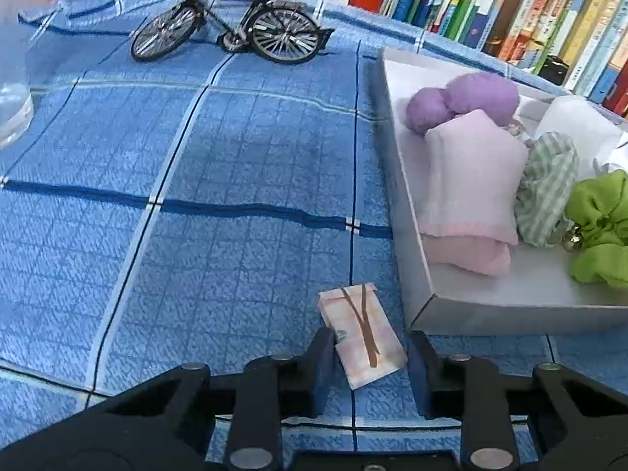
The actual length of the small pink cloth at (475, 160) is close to 8.3 cm.
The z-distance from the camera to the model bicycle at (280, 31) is 32.1 cm.
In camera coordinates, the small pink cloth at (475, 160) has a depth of 19.2 cm.
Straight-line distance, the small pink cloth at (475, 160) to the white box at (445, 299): 7.2 cm.
